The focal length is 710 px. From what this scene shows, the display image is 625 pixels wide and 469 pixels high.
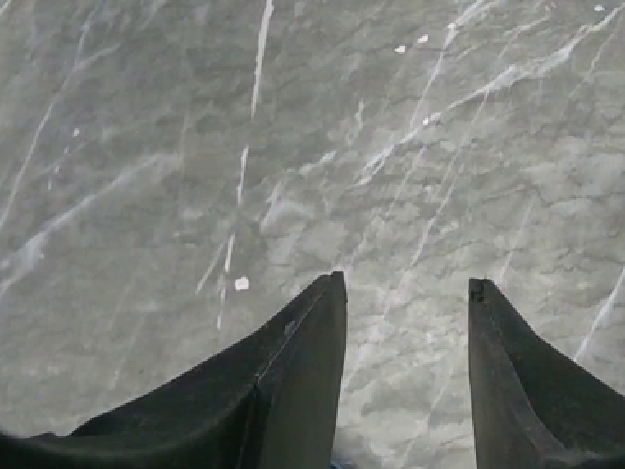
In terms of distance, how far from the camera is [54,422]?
13.77 inches

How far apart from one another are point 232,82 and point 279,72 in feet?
0.082

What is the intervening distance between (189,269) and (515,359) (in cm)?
25.1

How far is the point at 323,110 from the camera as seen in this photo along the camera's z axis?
0.314 meters

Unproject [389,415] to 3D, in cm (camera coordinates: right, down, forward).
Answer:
(3.0, 7.0, 27.7)

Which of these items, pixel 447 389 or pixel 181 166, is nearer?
pixel 447 389

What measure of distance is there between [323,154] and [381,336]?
0.271 ft

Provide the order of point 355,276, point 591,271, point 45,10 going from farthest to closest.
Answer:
point 45,10
point 355,276
point 591,271

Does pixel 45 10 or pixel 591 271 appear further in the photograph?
pixel 45 10

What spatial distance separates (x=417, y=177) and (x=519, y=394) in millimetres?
211

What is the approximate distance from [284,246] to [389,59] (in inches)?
3.63

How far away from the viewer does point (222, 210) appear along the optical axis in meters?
0.329

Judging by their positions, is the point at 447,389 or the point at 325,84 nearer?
the point at 447,389

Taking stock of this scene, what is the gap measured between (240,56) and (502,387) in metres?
0.280

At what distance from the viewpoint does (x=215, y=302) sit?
322 mm

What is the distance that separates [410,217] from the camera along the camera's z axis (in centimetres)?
28.7

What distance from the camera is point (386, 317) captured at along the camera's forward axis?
0.284 metres

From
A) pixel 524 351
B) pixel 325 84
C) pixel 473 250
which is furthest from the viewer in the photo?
pixel 325 84

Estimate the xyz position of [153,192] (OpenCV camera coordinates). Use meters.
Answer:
(-0.073, -0.020, 0.349)

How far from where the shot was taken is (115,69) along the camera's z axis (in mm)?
374

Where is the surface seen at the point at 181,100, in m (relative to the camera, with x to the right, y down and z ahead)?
(-0.061, -0.064, 0.351)

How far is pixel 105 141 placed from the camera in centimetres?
36.8

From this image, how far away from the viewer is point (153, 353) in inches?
13.08
